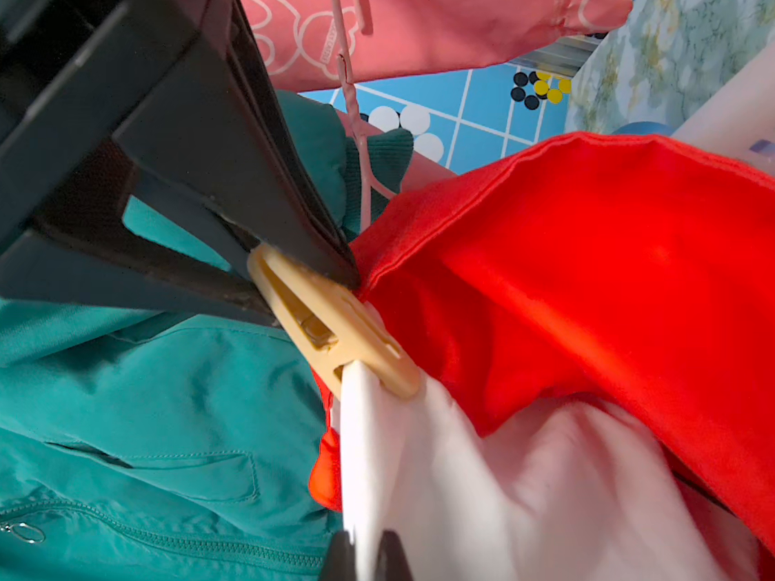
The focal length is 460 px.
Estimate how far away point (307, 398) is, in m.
0.21
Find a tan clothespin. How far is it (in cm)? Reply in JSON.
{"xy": [338, 329], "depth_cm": 10.9}
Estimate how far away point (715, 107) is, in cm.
17.2
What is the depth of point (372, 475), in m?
0.09
